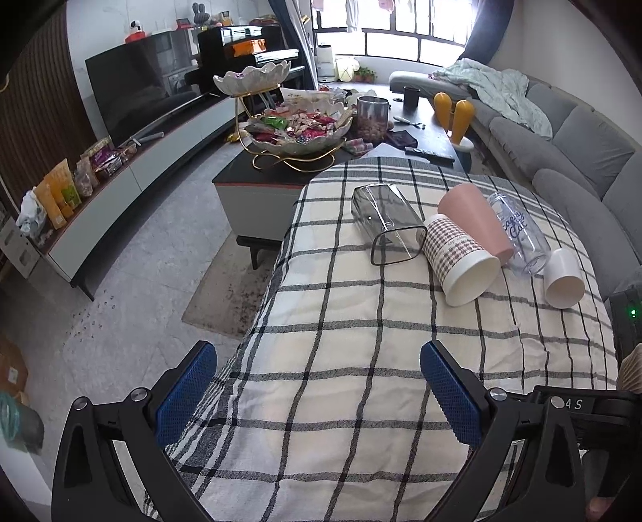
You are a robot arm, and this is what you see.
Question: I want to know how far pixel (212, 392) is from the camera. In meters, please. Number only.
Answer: 0.199

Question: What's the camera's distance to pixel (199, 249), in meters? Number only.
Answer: 1.025

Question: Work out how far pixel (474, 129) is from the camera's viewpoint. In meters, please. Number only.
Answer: 1.479

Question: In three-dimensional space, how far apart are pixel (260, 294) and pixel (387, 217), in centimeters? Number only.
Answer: 66.8

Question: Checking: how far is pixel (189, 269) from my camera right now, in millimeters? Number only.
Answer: 958

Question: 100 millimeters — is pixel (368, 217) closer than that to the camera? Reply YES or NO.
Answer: NO

